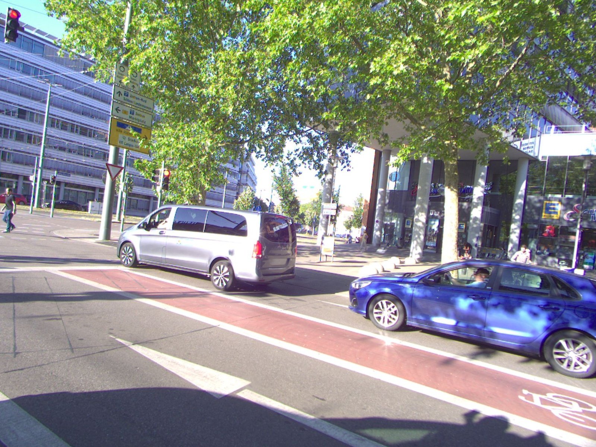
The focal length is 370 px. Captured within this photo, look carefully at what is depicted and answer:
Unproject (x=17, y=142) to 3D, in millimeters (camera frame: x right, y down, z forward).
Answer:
(-42333, -11764, 53898)

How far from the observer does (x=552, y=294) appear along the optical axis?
18.6 feet

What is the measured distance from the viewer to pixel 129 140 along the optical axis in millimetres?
16720

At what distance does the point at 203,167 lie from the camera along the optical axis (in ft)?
53.5

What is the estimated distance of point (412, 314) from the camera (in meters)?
6.37

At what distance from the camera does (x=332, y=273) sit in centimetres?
1363

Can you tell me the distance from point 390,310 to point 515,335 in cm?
190

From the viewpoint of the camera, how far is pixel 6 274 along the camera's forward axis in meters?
7.02

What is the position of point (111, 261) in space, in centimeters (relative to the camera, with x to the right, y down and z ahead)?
(-562, 110, 1079)

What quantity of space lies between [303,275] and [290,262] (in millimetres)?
3138

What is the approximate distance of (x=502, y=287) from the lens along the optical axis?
234 inches

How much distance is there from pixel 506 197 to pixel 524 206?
1719mm

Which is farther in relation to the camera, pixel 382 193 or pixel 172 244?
pixel 382 193

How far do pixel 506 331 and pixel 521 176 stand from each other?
112ft

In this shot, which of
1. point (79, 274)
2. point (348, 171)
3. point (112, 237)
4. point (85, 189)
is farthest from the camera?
point (85, 189)

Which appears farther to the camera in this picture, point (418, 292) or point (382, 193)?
point (382, 193)

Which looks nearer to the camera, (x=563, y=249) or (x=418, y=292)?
(x=418, y=292)

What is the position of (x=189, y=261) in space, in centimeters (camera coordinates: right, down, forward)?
(-262, 88, 874)

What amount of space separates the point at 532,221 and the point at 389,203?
44.2 feet

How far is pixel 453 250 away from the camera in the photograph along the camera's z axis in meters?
13.4

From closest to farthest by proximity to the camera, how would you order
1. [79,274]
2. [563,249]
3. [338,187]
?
[79,274], [563,249], [338,187]

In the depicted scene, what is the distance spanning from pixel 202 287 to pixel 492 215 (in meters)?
33.6

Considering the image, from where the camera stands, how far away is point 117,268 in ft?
31.6
